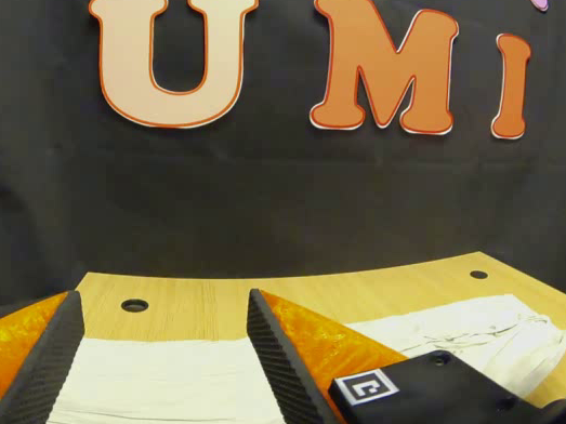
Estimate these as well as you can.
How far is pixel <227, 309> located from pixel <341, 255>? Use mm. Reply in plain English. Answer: Estimated: 312 mm.
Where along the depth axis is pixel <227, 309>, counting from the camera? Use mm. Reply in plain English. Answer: Estimated at 700 mm.
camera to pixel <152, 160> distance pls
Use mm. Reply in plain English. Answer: The camera is 660 mm from pixel <152, 160>.
